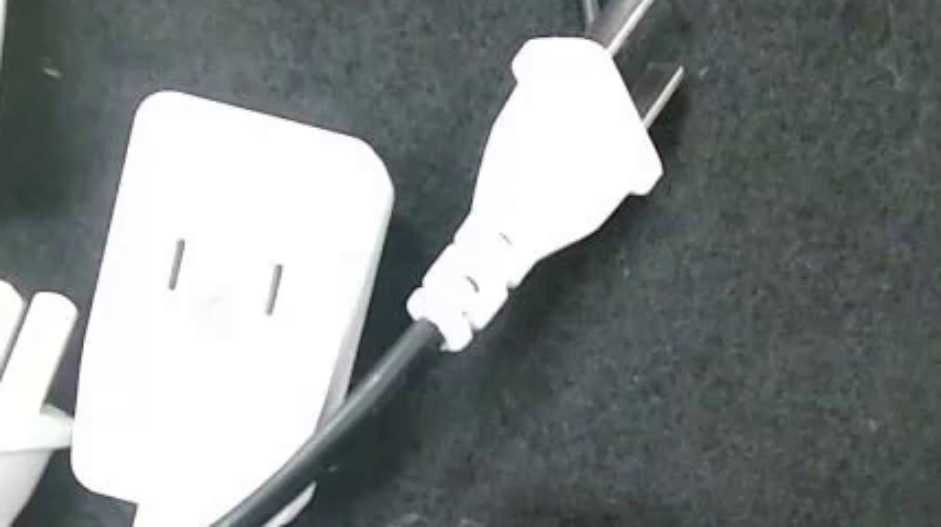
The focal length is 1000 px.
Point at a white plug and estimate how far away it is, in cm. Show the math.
Location: (247, 229)
Edges: (93, 309), (351, 372)
Size in pixels = √((351 − 93)² + (372 − 309)²) = 266 px
Actual size ≈ 3.1 cm
Distance = focal length × actual size / size in pixels = 1000 × 3.1 / 266 = 11.7 cm
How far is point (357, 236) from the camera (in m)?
0.12
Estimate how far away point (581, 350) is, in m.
0.14
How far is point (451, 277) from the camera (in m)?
0.12
